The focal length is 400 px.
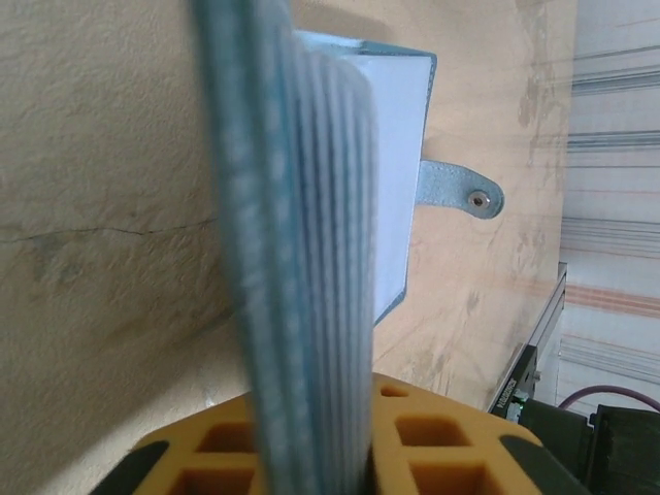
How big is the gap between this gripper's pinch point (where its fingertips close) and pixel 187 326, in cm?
4.0

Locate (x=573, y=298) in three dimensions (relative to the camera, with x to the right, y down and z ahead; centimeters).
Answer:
(37.7, 8.2, 60.6)

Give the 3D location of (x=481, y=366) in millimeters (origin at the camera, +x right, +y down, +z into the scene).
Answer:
(122, 96, 314)

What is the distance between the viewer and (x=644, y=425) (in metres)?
0.30

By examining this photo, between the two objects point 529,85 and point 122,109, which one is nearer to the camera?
point 122,109

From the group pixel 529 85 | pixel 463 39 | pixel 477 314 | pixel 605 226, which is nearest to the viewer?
pixel 463 39

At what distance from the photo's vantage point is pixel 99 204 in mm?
84

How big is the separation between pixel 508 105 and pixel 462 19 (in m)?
0.10

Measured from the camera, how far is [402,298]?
7.15 inches

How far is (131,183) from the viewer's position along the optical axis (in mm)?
88

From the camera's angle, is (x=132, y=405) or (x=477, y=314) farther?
(x=477, y=314)

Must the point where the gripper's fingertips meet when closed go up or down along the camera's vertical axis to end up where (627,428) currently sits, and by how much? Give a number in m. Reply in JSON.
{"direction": "down", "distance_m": 0.108}

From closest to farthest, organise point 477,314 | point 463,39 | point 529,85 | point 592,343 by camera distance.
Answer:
point 463,39 → point 477,314 → point 529,85 → point 592,343

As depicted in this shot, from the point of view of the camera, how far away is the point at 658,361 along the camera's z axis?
0.57 m

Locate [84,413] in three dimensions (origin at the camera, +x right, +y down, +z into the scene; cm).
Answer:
(-5.3, 3.7, 8.6)

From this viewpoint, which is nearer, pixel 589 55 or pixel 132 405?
pixel 132 405

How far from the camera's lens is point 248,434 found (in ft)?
0.24

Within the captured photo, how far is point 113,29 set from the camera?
8.2cm

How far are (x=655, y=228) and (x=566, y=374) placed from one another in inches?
10.73

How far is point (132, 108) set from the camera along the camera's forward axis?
0.284 ft

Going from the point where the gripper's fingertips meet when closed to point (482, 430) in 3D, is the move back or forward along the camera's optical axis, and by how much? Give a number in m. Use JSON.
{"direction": "back", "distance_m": 0.029}

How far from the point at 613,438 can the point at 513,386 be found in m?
0.09

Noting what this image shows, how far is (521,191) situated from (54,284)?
348mm

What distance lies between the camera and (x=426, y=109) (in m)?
0.15

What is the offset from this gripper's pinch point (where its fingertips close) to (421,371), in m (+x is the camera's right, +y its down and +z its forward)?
(0.053, 0.037, 0.131)

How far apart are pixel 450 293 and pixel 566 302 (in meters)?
0.48

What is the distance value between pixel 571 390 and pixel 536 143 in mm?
488
